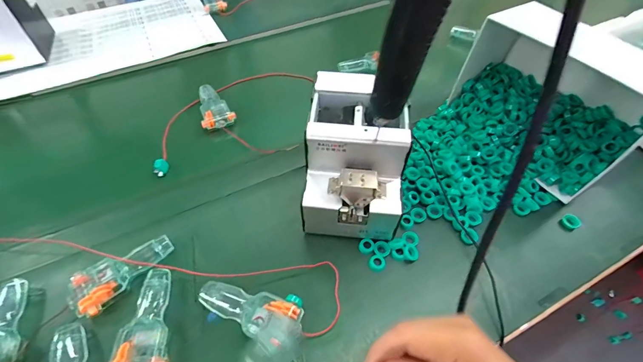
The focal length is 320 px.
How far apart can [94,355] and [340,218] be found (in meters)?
0.326

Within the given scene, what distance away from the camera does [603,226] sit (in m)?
0.465

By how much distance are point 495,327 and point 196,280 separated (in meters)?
0.379

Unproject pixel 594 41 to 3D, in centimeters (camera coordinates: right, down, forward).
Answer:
(42.4, -21.6, 50.3)

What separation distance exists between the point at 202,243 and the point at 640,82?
2.326 ft

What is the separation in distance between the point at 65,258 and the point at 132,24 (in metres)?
0.714

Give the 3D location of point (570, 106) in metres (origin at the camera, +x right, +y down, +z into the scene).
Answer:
(0.388, -0.117, 0.506)

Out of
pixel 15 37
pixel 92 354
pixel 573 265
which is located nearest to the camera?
pixel 92 354

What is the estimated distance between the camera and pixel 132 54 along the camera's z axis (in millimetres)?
794

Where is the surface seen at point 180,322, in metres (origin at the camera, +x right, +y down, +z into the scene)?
(-0.172, 0.172, 0.396)

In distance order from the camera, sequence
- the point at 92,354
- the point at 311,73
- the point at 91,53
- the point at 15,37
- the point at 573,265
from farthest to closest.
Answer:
1. the point at 311,73
2. the point at 91,53
3. the point at 15,37
4. the point at 573,265
5. the point at 92,354

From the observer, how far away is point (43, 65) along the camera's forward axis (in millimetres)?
765

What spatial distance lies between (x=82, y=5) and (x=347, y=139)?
1.700 meters

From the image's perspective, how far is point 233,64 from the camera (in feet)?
3.715

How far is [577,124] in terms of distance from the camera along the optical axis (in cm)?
49.1

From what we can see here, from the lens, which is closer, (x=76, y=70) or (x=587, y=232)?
(x=587, y=232)

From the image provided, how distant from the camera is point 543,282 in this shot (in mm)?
414

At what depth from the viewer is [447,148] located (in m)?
0.537

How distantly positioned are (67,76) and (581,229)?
105.2cm

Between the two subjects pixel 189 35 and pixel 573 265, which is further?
pixel 189 35

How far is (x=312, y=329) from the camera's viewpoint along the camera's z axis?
0.384 m

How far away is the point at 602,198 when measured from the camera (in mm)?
498

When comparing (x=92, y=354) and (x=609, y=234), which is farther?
(x=609, y=234)
